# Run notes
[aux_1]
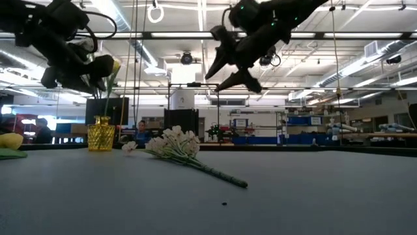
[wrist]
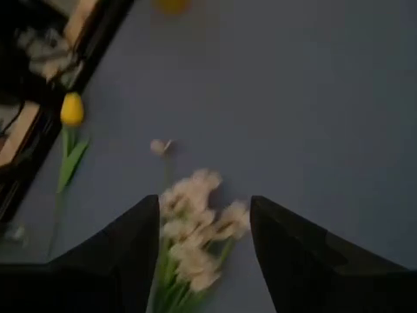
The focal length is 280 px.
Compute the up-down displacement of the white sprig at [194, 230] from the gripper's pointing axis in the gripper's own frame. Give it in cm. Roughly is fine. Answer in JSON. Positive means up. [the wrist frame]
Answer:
{"up_cm": -10}
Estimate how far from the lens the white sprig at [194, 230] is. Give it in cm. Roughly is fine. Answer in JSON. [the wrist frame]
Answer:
{"result_cm": 26}
